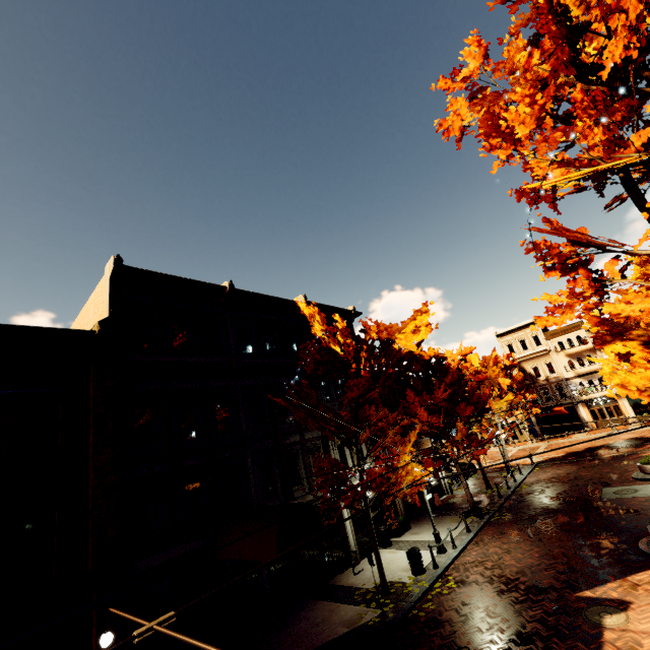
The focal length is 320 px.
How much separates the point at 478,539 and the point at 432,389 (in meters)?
7.86

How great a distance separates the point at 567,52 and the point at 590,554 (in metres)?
15.9

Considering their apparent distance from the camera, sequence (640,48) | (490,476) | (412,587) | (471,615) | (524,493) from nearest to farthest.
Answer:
(640,48) → (471,615) → (412,587) → (524,493) → (490,476)

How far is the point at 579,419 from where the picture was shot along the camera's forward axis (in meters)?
38.6

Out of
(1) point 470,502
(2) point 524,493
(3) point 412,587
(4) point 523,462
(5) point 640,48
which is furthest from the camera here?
(4) point 523,462

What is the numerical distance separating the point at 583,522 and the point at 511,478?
1106 cm

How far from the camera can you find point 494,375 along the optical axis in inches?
1089

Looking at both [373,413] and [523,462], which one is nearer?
[373,413]

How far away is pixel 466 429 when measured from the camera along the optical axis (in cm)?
1948

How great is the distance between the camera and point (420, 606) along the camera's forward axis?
11.2 meters

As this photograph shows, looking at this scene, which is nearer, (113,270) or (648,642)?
(648,642)

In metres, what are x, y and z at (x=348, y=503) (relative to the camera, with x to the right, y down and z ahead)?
(0.86, 6.43, 11.72)

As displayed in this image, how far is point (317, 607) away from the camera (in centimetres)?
1261

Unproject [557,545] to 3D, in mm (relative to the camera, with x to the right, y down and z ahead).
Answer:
(9333, 8884, 13070)

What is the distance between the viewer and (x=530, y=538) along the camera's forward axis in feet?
46.9

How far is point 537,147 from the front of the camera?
25.7ft

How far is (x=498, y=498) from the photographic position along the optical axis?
20.8 meters

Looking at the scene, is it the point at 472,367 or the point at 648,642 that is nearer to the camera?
the point at 648,642

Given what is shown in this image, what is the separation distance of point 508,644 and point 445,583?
13.4ft

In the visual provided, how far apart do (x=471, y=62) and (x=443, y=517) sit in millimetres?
22278

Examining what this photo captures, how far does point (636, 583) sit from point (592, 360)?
3294 cm

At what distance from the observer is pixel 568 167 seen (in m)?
9.01

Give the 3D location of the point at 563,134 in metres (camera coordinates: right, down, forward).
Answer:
(5.49, -4.39, 7.50)
